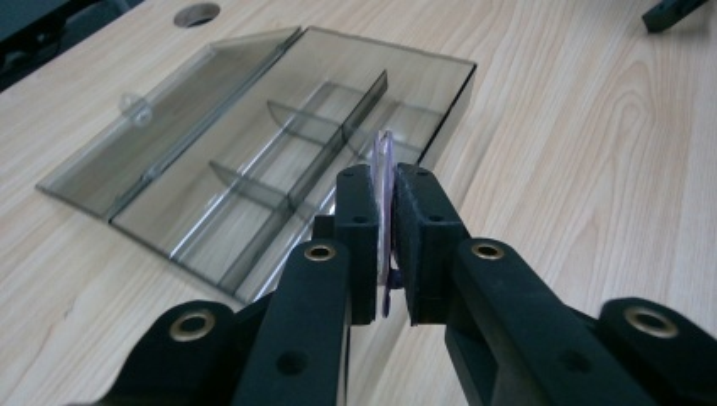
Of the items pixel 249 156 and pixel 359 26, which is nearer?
pixel 249 156

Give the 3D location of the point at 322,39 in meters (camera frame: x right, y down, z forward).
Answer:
(-0.026, -0.117, 0.263)

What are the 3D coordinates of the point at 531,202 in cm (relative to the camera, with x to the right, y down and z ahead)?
(10.1, -0.1, 21.3)

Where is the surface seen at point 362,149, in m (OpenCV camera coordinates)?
(0.003, -0.036, 0.244)

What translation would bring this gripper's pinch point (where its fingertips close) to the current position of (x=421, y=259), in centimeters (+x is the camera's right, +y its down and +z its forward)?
(0.4, 1.1, -2.9)

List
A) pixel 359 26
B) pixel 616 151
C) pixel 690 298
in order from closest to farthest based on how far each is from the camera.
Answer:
1. pixel 690 298
2. pixel 616 151
3. pixel 359 26

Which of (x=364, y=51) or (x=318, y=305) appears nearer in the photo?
(x=318, y=305)

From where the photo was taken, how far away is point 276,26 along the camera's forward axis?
1.169 ft

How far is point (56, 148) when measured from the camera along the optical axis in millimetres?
285

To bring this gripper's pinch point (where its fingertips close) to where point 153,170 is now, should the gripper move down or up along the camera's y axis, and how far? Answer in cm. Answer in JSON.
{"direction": "up", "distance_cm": 2.0}

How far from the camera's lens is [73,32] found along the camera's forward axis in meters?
1.434

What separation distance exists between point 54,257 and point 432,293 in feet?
0.817

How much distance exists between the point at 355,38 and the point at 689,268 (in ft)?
0.760

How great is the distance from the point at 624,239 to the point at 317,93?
223 mm

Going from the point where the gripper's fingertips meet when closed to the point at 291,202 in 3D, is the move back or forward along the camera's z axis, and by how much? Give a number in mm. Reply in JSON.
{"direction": "forward", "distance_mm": 114}

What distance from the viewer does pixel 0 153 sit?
0.946 ft

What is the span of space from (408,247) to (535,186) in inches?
6.34

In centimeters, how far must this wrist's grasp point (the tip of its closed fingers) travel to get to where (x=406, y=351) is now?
9.4

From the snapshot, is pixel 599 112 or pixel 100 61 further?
pixel 100 61

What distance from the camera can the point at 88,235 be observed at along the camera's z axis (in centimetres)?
23.2

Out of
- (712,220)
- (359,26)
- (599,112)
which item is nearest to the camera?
(712,220)

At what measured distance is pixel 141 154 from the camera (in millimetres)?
271

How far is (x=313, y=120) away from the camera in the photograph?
0.267 metres

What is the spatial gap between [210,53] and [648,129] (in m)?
0.353

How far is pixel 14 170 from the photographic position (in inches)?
10.85

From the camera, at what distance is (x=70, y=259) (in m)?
0.223

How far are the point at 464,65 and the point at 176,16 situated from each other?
0.332 meters
